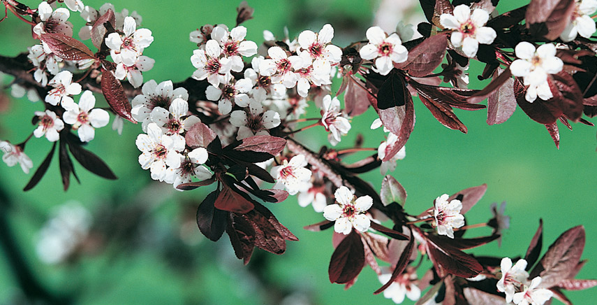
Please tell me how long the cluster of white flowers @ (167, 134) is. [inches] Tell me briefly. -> Somewhere around 1.6 inches.
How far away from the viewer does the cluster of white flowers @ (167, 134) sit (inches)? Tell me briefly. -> Roughly 8.5 inches.
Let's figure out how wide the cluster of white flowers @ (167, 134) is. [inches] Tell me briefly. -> It measures about 1.0 inches.
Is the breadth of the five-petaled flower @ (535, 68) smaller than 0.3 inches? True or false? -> false
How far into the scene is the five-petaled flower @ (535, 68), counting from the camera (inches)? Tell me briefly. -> Looks like 7.4 inches.
